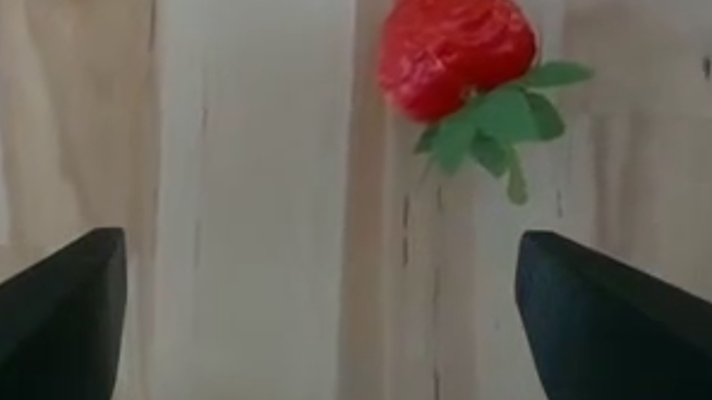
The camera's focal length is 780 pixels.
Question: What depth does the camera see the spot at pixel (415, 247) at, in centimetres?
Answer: 18.7cm

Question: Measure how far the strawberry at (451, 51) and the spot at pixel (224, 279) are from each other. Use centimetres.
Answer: 7.6cm

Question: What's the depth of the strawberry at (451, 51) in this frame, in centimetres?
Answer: 15.5cm

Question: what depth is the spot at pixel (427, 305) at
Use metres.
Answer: 0.190m

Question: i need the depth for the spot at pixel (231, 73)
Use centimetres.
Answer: 17.7cm

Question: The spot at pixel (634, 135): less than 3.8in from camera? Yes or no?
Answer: No

